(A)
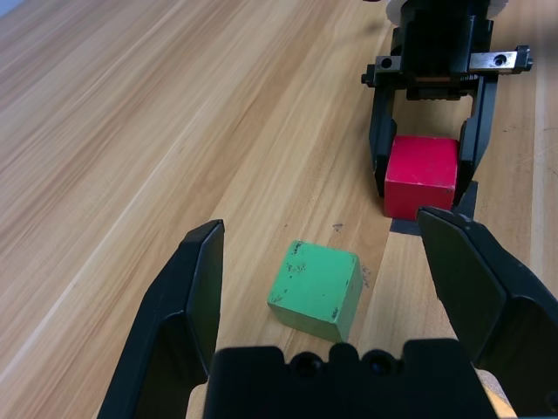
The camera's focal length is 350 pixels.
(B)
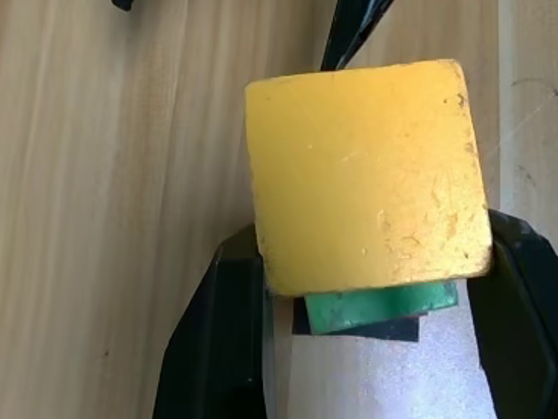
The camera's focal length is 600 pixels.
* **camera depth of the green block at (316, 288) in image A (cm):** 19
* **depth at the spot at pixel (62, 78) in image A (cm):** 49
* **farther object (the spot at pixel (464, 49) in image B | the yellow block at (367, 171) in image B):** spot at pixel (464, 49) in image B
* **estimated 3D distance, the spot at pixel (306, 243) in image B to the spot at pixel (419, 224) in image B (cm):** 2
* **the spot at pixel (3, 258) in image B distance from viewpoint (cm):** 25
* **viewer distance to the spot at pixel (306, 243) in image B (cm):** 11
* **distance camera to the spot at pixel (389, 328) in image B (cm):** 24
